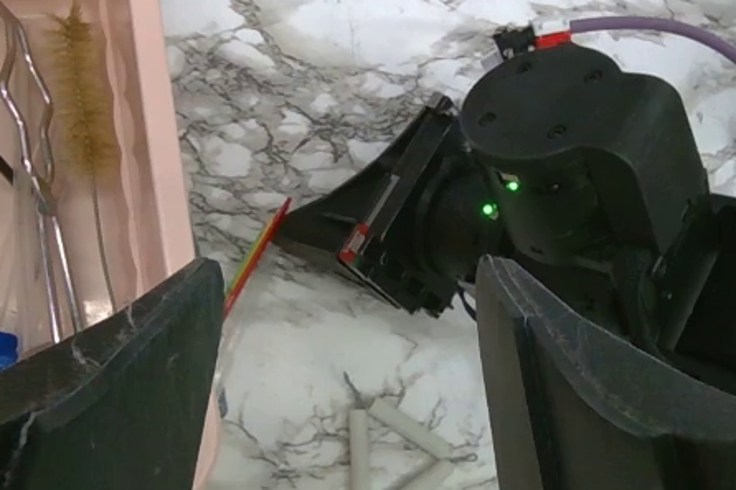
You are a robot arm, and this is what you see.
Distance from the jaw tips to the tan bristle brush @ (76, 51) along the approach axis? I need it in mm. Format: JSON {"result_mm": 201}
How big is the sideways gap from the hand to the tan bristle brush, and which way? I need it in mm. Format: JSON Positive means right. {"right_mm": -148}
